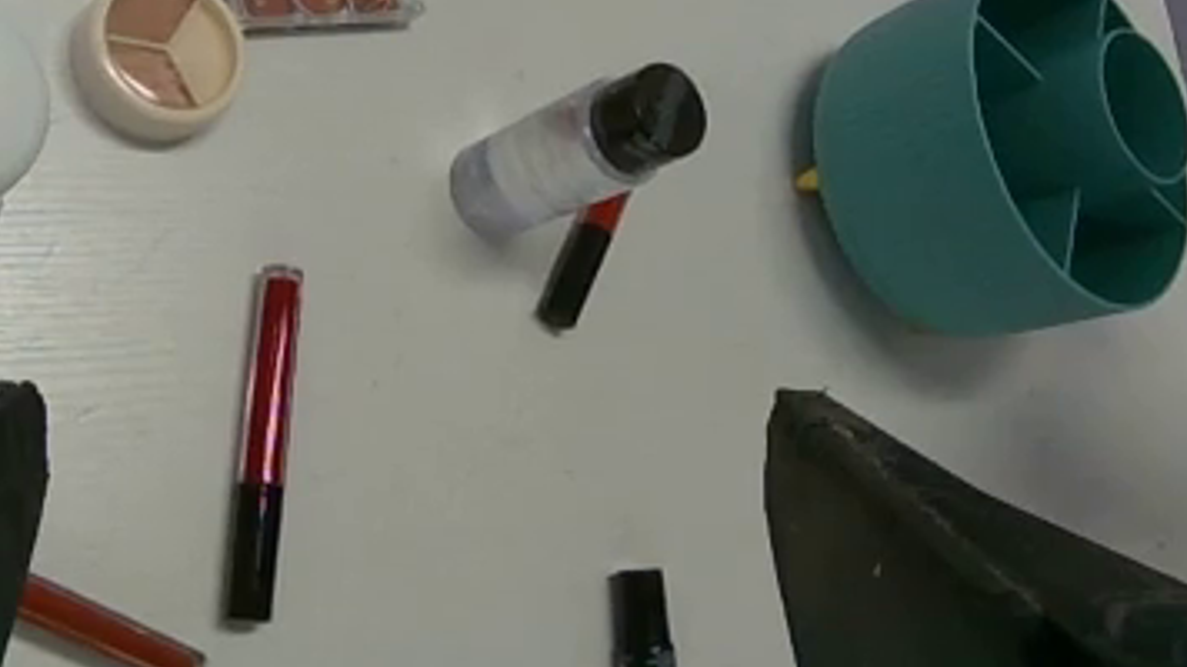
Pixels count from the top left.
Out of the black cap at 645,115 and the teal round divided tub at 998,131, the wider one in real life is the teal round divided tub.
For the teal round divided tub at 998,131 to get to the red-and-black tube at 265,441, it must be dragged across the image to the left.
Relative to the teal round divided tub at 998,131, the black cap at 645,115 is on the left in the image.
For the red-and-black tube versus the teal round divided tub at 998,131 in the camera frame, the vertical direction is down.
Vertical direction in the photo, the red-and-black tube to the black cap at 645,115: up.
